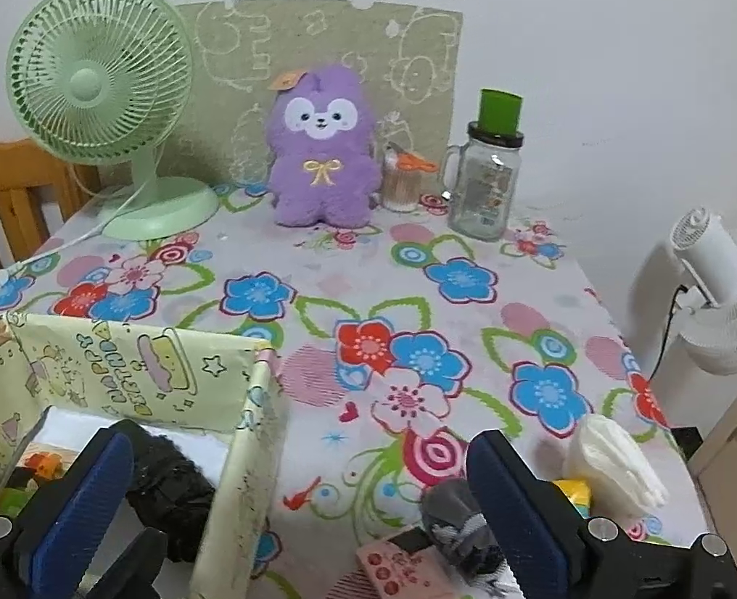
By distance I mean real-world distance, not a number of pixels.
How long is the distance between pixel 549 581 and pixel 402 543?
0.20 meters

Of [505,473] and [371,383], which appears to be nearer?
[505,473]

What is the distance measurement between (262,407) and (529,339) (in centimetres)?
29.5

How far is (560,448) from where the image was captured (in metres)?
0.31

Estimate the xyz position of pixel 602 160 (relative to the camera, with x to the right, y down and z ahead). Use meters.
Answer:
(0.400, -0.230, 0.653)

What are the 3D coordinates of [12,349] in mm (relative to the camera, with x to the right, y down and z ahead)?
(-238, 33, 230)

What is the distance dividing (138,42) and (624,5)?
2.225 feet

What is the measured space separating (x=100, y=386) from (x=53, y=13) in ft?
1.25

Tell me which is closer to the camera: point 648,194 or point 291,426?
point 291,426

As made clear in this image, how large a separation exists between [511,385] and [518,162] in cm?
29.8

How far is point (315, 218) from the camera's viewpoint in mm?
550

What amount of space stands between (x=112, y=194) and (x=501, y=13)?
62.3 centimetres

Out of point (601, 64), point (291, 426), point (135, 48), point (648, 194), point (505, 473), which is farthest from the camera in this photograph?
point (648, 194)

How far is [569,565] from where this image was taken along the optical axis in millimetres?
66

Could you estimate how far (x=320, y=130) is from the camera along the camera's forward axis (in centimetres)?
52.3

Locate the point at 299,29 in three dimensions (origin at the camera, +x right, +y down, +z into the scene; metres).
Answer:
(-0.082, -0.377, 0.535)

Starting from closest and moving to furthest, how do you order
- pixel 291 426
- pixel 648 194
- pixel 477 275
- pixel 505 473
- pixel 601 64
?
pixel 505 473 → pixel 291 426 → pixel 477 275 → pixel 601 64 → pixel 648 194

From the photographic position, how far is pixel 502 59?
56.6 centimetres

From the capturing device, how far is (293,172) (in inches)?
20.74

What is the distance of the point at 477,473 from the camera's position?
0.11 m

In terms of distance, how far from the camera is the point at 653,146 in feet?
2.08

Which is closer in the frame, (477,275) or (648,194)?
(477,275)

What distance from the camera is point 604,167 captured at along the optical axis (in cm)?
66.1
